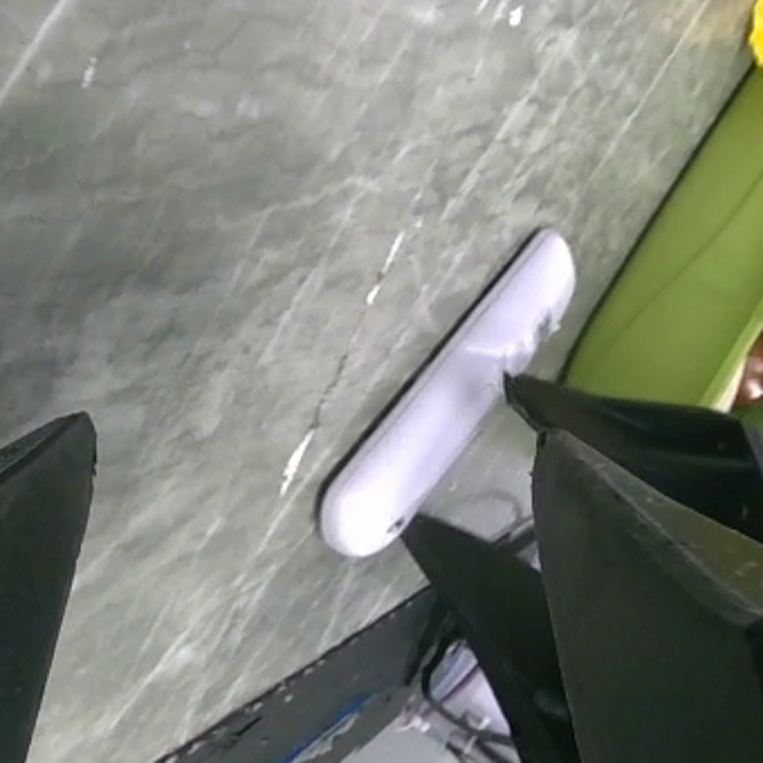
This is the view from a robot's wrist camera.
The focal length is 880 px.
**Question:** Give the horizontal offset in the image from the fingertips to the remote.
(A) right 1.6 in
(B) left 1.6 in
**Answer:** A

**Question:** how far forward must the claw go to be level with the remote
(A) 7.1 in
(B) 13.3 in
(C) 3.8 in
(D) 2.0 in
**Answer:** C

